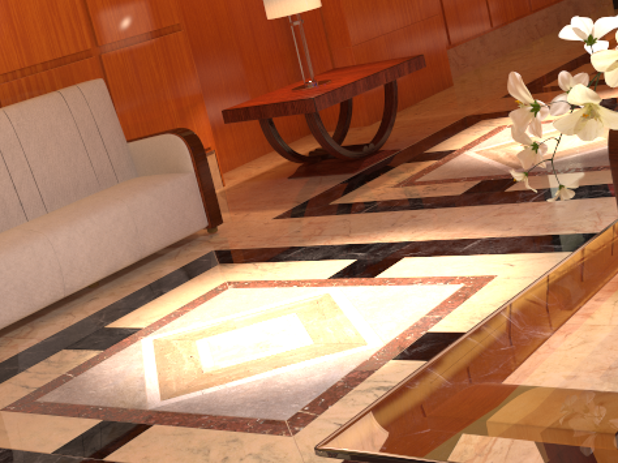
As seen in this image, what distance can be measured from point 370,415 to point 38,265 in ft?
11.0

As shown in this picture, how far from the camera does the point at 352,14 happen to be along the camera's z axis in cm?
842

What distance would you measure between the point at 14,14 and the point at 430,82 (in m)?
4.04

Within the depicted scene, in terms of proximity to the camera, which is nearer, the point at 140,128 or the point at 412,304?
the point at 412,304

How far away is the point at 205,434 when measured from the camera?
3.49 meters

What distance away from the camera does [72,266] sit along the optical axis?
533 cm

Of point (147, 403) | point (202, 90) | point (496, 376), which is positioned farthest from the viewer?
point (202, 90)

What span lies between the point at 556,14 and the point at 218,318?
793 centimetres

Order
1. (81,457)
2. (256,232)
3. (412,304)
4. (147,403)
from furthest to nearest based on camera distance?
(256,232) > (412,304) > (147,403) > (81,457)

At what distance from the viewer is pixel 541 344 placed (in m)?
2.24

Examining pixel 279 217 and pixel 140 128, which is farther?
pixel 140 128

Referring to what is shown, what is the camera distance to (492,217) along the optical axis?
17.1 ft

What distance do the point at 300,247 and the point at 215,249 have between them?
55 cm

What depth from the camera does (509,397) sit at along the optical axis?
6.70ft

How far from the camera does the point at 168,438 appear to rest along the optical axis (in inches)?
139

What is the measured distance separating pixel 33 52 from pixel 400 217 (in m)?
2.23

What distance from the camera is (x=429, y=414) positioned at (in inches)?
80.5

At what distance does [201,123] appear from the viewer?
7.27m

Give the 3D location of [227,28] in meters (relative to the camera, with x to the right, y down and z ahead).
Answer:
(-0.58, -1.43, 8.10)

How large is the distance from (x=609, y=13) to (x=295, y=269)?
791 centimetres

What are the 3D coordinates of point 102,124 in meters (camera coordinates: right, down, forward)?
(-1.11, -0.57, 6.12)

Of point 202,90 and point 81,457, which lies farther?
point 202,90

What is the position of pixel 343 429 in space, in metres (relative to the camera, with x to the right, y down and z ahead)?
(0.06, 0.35, 2.06)
